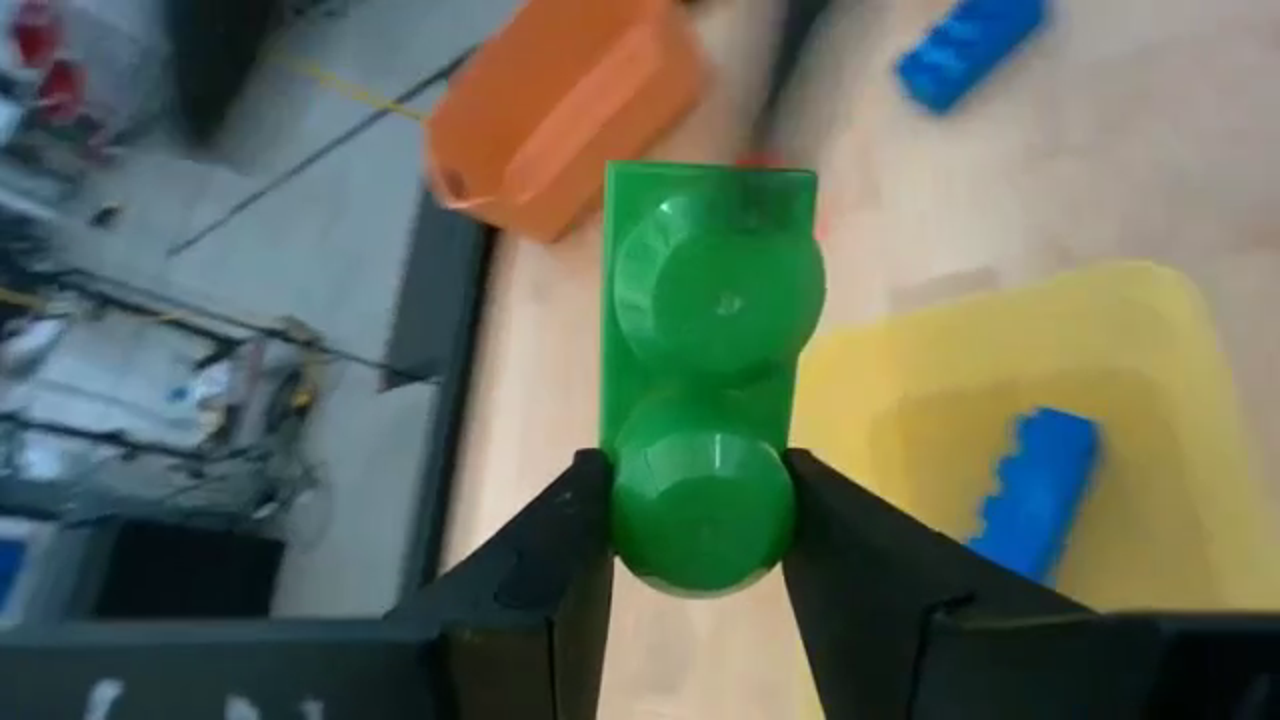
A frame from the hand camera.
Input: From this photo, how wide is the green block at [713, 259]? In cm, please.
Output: 2.9 centimeters
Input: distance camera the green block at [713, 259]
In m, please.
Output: 0.083 meters
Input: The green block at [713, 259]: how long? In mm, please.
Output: 58 millimeters
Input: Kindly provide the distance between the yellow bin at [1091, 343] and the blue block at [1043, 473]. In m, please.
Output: 0.054 meters
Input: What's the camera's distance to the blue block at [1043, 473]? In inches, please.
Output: 8.4 inches
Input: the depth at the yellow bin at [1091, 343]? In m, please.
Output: 0.229 meters
